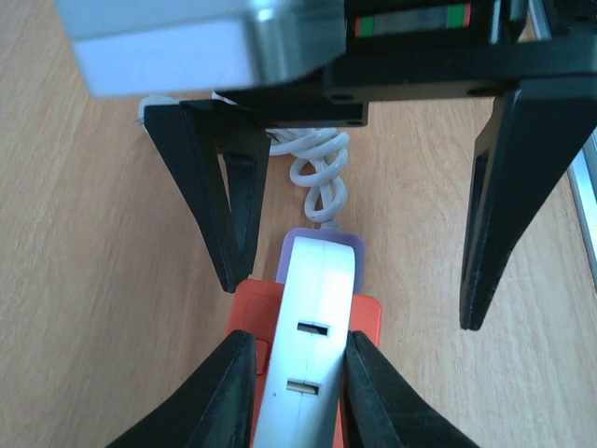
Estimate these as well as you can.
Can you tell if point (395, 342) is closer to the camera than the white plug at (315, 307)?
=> No.
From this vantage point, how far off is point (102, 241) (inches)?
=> 10.6 inches.
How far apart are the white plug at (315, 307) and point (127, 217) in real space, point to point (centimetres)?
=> 23.2 centimetres.
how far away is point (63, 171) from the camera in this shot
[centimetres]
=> 30.0 centimetres.
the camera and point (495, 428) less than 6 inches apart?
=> No.
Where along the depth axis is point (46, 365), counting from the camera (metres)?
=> 0.236 metres.
